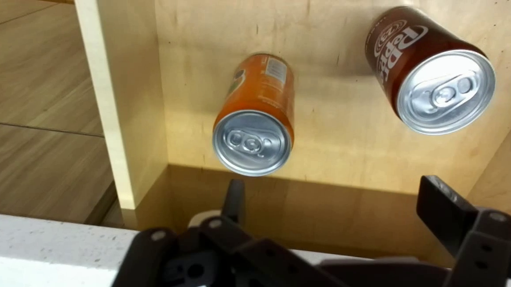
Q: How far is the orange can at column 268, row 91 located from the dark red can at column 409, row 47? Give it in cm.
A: 9.2 cm
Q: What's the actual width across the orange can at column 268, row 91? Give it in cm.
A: 5.1 cm
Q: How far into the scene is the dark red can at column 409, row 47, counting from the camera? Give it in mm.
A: 195 mm
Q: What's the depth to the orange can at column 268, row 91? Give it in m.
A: 0.223 m
